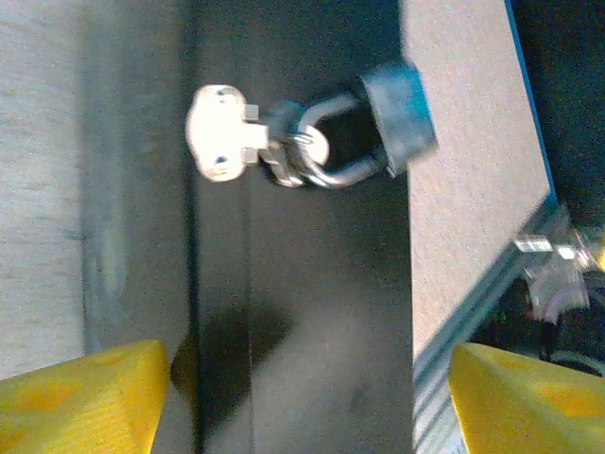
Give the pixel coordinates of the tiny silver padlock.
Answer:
[397,118]

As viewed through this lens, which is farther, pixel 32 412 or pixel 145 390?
pixel 145 390

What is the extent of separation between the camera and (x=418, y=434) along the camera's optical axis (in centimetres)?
41.2

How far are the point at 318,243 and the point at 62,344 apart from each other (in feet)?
0.627

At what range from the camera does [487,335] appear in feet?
1.619

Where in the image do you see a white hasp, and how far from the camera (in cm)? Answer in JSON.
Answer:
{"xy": [222, 132], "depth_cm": 9.4}

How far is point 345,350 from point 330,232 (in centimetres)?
4.0

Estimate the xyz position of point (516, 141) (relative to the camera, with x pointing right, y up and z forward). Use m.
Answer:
(0.331, 0.131, 0.564)

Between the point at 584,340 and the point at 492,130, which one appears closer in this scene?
the point at 584,340

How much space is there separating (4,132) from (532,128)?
68.1 centimetres

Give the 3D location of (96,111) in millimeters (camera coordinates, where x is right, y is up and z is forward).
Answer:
(-130, 73, 230)

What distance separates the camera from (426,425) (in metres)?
0.422

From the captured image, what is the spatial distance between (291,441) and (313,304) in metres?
0.041

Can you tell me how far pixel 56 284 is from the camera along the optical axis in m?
0.217

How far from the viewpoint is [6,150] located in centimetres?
20.4

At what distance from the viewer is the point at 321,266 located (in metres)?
0.118

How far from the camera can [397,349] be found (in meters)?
0.141

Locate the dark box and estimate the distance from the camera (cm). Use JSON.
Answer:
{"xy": [312, 312], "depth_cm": 11.5}

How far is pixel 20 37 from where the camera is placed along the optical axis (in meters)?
0.208

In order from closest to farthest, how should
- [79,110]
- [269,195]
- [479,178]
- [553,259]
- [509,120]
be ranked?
[269,195]
[79,110]
[479,178]
[509,120]
[553,259]
